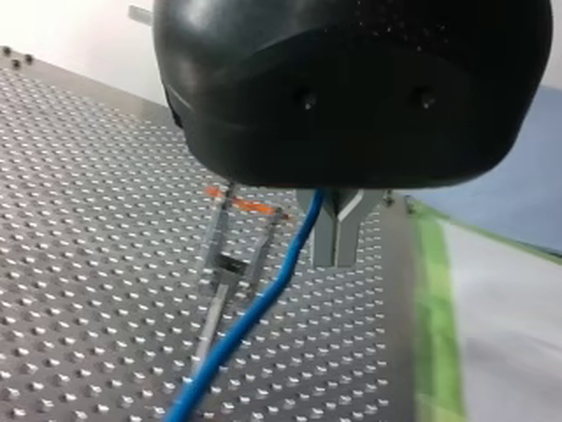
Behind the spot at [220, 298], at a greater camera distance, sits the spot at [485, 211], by 50 cm.
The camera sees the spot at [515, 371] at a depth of 48 cm.
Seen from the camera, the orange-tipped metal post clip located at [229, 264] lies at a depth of 27 cm.
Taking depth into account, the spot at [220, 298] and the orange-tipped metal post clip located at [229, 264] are 2 cm apart.
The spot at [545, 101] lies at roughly 102 cm from the camera.
